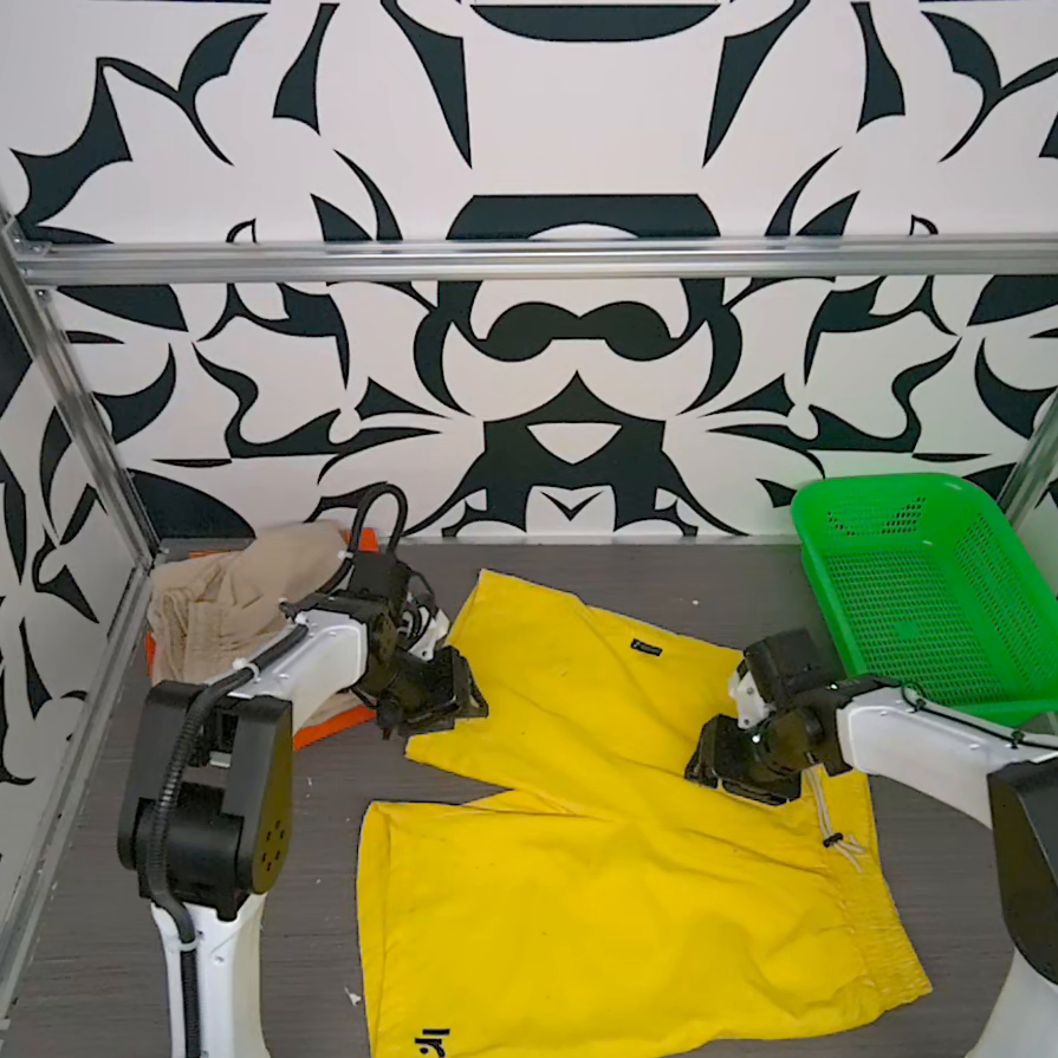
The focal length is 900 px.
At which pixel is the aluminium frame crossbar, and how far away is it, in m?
(396, 258), 0.964 m
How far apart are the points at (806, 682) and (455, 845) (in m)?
0.398
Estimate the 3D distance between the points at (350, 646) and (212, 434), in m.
0.553
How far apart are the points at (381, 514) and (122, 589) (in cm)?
38.0
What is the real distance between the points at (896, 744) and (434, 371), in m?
0.704
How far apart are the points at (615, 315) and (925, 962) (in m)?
0.751
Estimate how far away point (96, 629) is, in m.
1.190
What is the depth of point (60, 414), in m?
1.084
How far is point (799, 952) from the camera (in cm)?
86.6
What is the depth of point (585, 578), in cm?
122.1
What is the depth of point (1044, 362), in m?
1.078
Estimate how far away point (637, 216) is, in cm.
95.1
